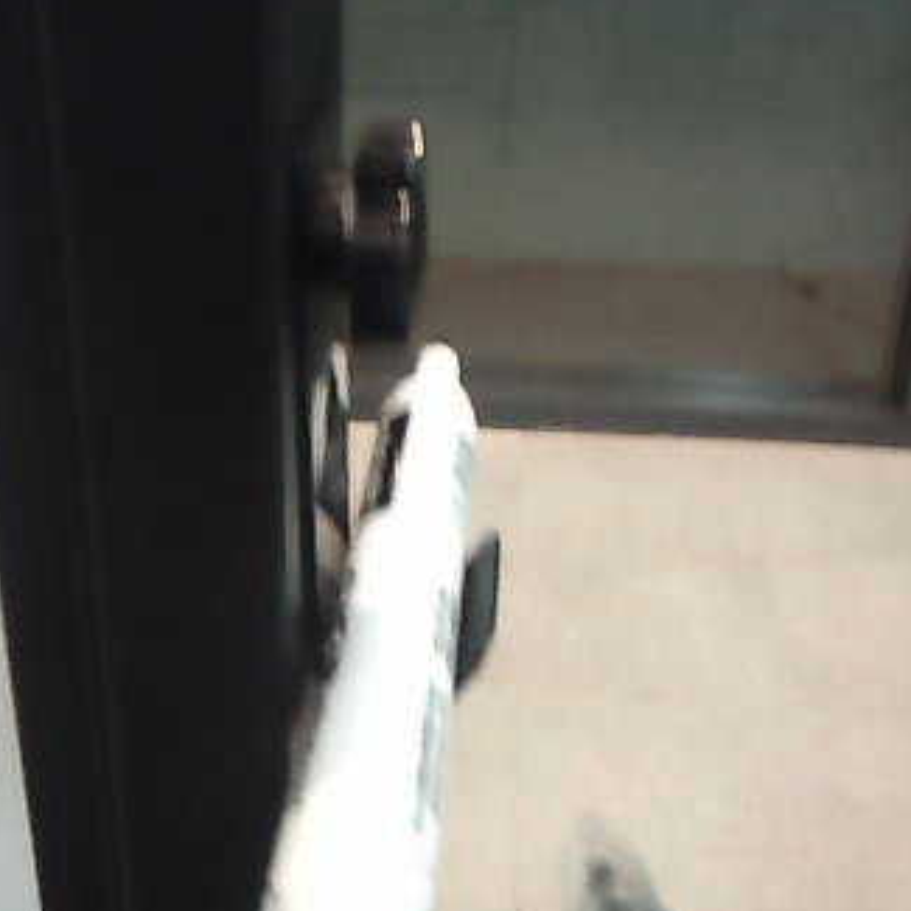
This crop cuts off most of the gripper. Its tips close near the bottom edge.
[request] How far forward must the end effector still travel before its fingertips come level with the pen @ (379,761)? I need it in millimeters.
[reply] Roughly 22 mm
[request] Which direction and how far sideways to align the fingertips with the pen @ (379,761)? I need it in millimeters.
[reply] Right by 11 mm
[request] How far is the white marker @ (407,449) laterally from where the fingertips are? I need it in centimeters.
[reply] Right by 1.5 cm
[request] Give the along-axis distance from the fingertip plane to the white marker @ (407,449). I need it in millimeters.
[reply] Roughly 80 mm
